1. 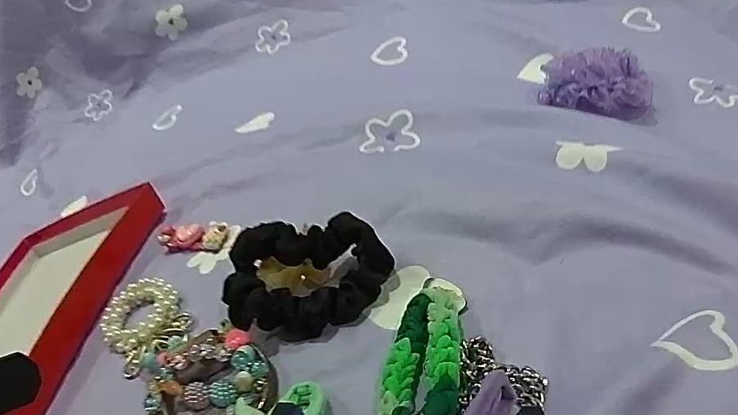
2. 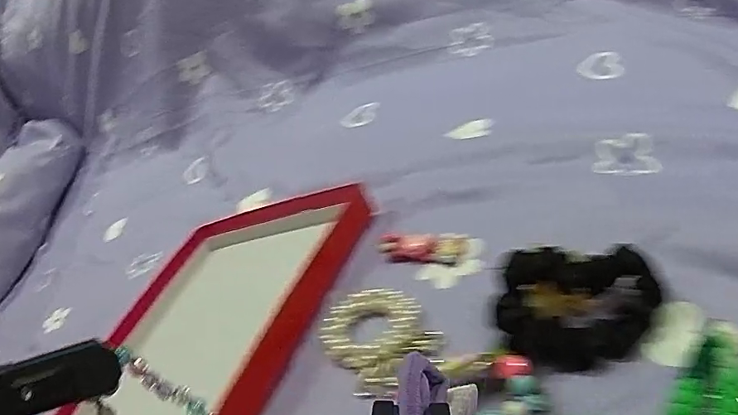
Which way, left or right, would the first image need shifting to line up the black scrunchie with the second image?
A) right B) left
A) right
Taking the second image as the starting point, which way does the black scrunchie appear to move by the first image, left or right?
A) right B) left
B) left
